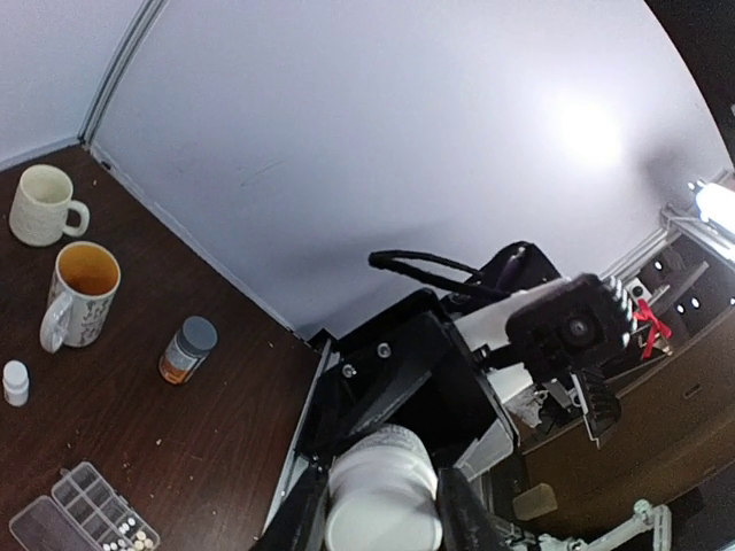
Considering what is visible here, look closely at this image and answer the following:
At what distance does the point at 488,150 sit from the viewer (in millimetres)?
627

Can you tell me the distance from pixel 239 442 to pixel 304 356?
26.2 cm

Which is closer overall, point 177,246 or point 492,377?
point 492,377

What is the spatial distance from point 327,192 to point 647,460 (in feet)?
8.928

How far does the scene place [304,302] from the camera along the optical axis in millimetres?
815

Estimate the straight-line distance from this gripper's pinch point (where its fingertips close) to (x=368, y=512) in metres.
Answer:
0.015

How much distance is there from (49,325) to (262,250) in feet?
1.564

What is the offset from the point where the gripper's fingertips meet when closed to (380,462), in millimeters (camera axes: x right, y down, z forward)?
(-1, -7, 2)

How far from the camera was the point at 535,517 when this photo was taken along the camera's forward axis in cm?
232.6

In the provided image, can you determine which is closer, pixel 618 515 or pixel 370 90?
pixel 370 90

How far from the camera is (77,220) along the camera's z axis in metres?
0.519

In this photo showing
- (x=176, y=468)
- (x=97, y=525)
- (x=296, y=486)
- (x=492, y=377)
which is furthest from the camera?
(x=176, y=468)

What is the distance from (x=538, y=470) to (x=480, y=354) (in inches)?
123.93

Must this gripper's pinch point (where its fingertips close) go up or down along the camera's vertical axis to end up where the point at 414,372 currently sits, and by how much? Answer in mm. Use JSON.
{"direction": "up", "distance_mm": 20}

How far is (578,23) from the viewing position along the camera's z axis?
0.490m

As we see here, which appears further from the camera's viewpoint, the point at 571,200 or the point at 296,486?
the point at 571,200

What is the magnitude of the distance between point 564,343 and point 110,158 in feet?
3.006

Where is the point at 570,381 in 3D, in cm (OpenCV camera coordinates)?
(44.3, 21.8, 80.4)

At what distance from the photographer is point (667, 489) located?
1.805 metres

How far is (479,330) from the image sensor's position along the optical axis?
193 mm

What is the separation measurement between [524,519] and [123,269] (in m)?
2.832

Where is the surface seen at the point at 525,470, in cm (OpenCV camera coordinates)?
(121.5, 151.2, 280.8)

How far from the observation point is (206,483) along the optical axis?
17.29 inches

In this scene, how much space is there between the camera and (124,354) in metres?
0.467

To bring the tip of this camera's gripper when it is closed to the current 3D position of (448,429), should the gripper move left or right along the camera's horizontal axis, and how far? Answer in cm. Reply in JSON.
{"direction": "right", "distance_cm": 3.3}

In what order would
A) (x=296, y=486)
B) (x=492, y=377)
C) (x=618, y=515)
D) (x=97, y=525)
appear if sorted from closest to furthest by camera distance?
(x=296, y=486), (x=492, y=377), (x=97, y=525), (x=618, y=515)

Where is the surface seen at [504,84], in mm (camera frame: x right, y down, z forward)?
(212, -340, 566)
